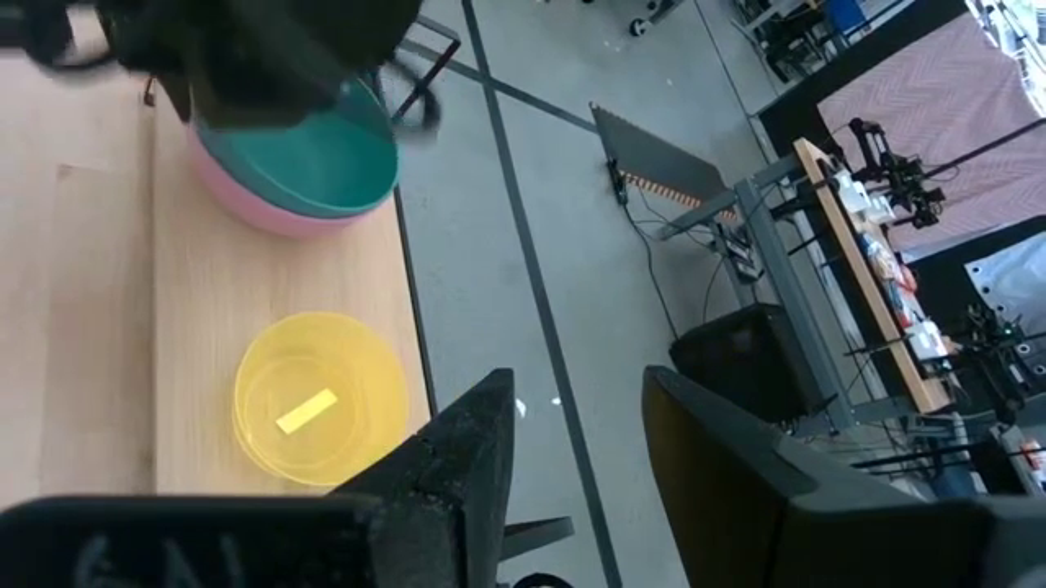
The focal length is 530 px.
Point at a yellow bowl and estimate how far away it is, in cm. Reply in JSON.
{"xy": [321, 383], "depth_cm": 39.3}
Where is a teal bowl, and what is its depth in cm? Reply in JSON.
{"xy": [317, 165], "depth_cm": 43.5}
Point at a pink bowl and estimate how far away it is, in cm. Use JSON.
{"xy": [267, 218], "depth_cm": 36.5}
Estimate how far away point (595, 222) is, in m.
2.44
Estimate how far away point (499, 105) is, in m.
2.31
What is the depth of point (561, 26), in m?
3.03
